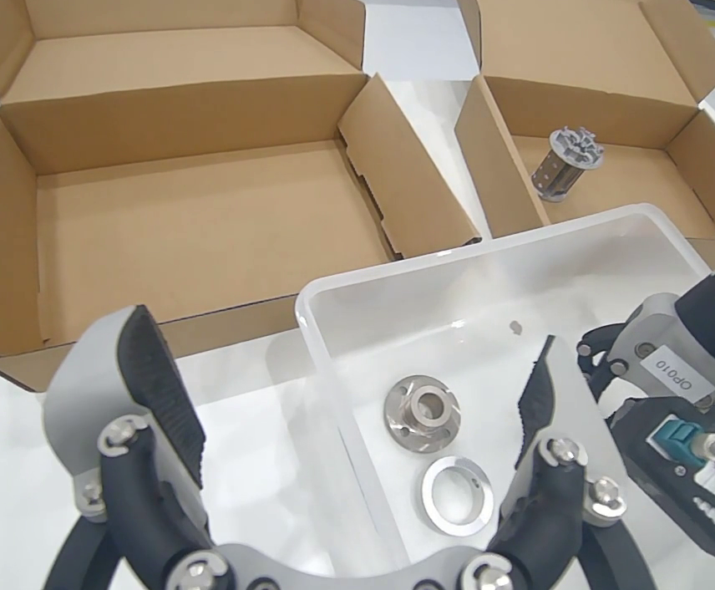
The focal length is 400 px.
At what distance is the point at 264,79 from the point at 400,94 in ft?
0.659

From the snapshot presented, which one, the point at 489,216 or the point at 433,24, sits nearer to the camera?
the point at 489,216

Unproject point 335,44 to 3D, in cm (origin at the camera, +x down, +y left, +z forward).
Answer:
(-26.6, 2.4, 43.5)

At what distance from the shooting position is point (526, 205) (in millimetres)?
348

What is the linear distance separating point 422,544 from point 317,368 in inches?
5.98

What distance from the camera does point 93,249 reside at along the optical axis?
0.316 m

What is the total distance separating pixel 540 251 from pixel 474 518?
0.651ft

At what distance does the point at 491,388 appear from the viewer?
12.87 inches

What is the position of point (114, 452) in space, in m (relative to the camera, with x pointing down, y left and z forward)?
(0.032, 0.049, 0.074)

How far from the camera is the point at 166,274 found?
32.0 cm

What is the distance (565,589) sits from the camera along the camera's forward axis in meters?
0.253

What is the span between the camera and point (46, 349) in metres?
0.212

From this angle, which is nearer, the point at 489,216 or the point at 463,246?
the point at 463,246

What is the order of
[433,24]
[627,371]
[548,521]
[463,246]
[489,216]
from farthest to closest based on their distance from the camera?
[433,24], [489,216], [463,246], [627,371], [548,521]

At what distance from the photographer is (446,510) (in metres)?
0.271

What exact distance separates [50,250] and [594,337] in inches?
16.05

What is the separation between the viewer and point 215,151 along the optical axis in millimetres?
392

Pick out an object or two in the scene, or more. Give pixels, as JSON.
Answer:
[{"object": "clear bin", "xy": [309, 298]}]
